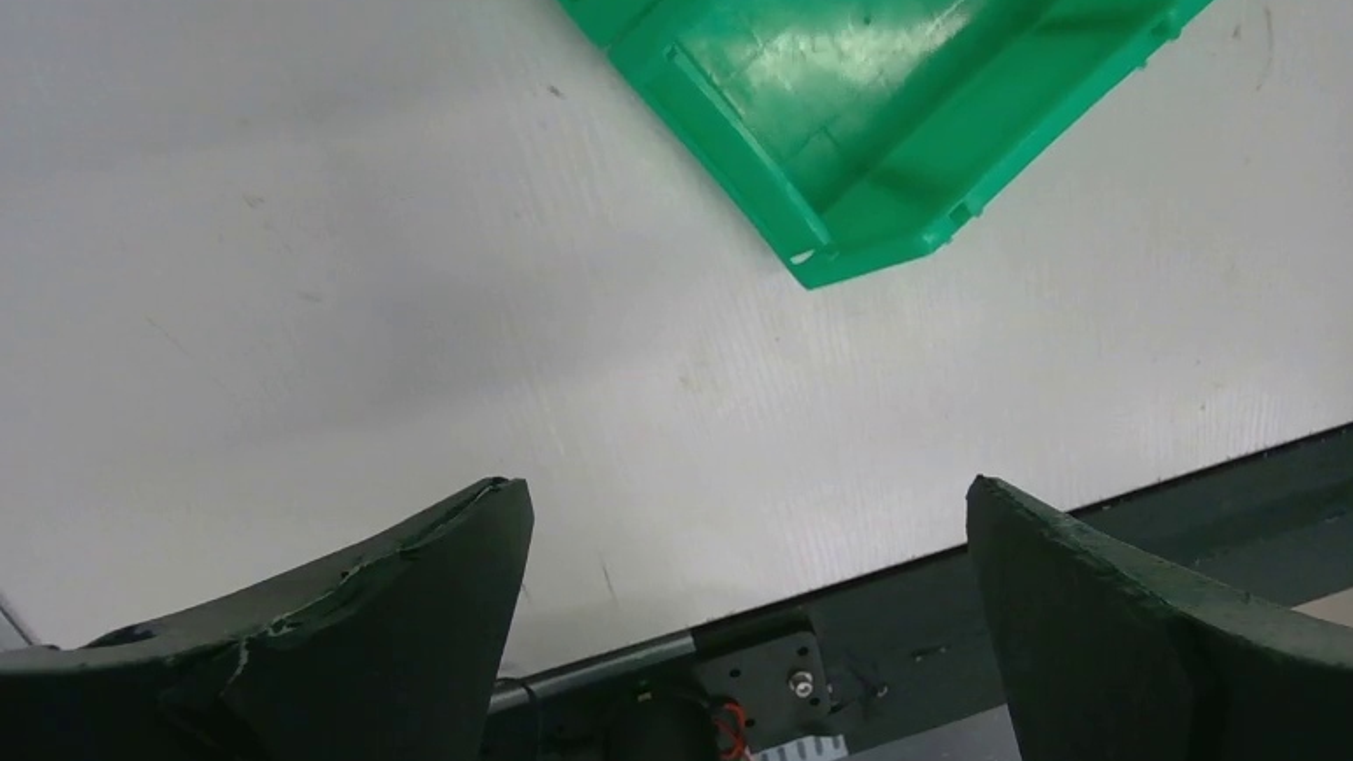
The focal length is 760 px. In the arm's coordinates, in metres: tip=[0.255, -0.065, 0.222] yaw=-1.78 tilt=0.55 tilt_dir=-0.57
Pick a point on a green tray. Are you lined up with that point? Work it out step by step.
Green tray: pixel (864, 95)
Going straight down, the gripper lands at: (657, 281)
Offset right in the picture ≈ 0.088 m
Offset up in the picture ≈ 0.076 m
Picture right, in the arm's axes = (cos(yaw), sin(yaw)) = (cos(-1.78), sin(-1.78)) = (-0.208, -0.978)
Picture up, in the arm's axes = (-sin(yaw), cos(yaw)) = (0.978, -0.208)
Move = offset right × picture right + offset up × picture up = 0.088 × (-0.208, -0.978) + 0.076 × (0.978, -0.208) = (0.056, -0.102) m
New position = tip + move = (0.255, -0.065) + (0.056, -0.102) = (0.311, -0.167) m
Length of the move = √(0.056² + (-0.102)²) = 0.116 m
Lined up (within 0.02 m)? 0.116 ≥ 0.02, so no
